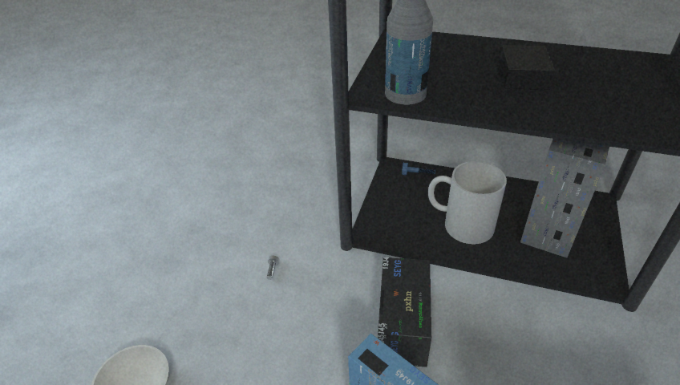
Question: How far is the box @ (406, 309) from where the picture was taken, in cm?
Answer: 66 cm

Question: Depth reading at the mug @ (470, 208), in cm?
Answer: 78 cm

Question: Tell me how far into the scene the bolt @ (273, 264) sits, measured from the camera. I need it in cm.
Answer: 81 cm

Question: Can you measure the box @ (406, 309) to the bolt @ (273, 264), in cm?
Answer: 25 cm

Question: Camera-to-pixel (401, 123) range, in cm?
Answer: 112 cm

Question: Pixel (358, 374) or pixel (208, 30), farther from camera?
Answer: pixel (208, 30)

